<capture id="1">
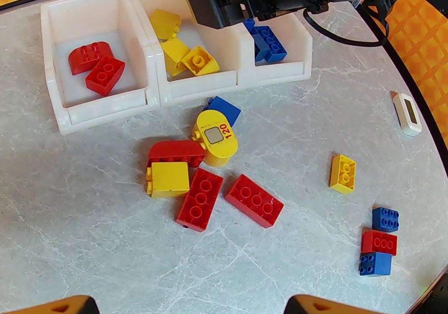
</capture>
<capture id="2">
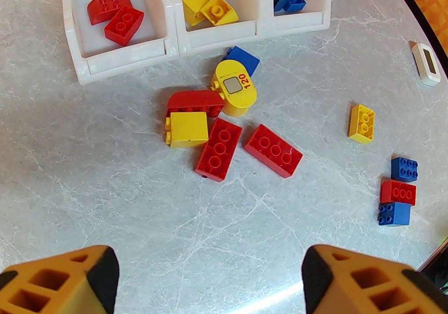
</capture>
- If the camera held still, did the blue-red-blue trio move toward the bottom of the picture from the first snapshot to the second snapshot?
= no
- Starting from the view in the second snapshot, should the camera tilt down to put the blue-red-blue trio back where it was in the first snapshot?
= no
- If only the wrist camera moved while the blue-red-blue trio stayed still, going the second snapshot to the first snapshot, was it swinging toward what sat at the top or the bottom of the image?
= the top
